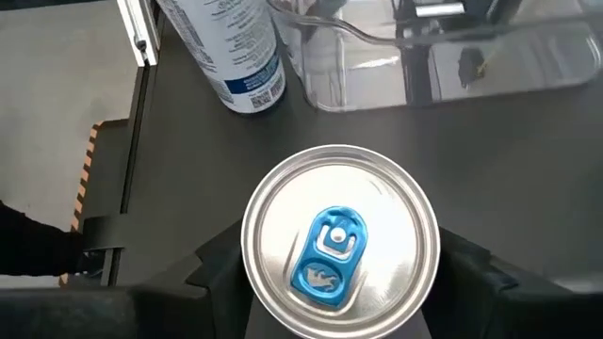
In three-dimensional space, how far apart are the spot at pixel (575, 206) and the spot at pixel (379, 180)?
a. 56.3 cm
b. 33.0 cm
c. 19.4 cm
c. 19.4 cm
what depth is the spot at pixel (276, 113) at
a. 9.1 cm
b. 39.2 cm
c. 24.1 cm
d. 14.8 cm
c. 24.1 cm
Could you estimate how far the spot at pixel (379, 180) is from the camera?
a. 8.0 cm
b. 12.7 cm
a. 8.0 cm
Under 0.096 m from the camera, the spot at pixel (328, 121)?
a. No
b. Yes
a. No
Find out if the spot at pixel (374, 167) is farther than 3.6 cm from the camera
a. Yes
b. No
a. Yes
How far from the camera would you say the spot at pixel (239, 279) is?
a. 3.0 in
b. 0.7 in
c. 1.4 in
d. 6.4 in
a. 3.0 in
